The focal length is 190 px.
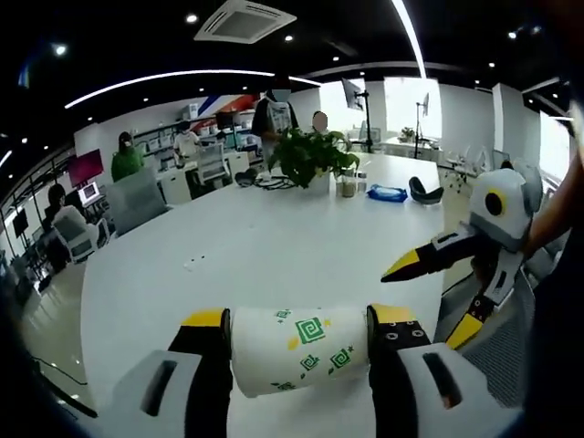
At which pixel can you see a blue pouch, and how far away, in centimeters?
[391,192], 75.8 centimeters

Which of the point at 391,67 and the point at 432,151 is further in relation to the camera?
the point at 391,67

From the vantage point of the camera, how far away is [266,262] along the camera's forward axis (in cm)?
48.8

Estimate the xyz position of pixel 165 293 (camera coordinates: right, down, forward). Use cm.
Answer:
(-33.8, 19.3, 38.6)

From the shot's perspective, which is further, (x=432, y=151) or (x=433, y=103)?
(x=433, y=103)

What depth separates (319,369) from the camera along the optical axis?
81 mm

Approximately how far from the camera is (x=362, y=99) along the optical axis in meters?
1.992

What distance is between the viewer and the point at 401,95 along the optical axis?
409.7cm

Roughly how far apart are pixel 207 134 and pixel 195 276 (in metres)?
5.455

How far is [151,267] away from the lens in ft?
1.571

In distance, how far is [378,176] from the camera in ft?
3.538

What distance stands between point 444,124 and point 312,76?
4.195 meters

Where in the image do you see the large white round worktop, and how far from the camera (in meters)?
(265, 237), 0.596 meters

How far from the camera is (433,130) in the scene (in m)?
3.900

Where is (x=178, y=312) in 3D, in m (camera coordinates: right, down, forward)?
(-0.266, 0.211, 0.336)

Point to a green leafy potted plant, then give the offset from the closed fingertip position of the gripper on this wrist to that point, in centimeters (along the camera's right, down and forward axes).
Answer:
(306, 157), offset (3.9, -28.7, 59.8)

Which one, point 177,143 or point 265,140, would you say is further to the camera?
point 177,143

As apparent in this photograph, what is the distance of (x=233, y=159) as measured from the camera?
9.856 feet

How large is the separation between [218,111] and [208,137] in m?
1.307

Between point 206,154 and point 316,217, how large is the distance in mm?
2652
